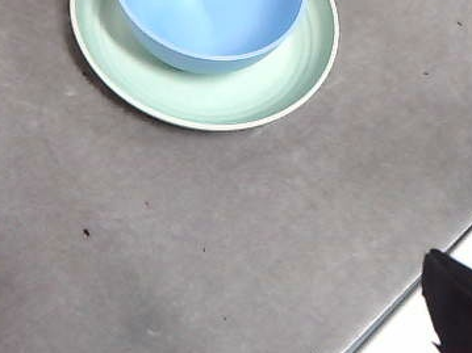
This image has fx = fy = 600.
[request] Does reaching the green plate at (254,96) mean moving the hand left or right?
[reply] Right.
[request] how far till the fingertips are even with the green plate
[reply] About 31.9 cm.
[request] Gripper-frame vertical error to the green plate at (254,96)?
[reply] 6.4 cm down.
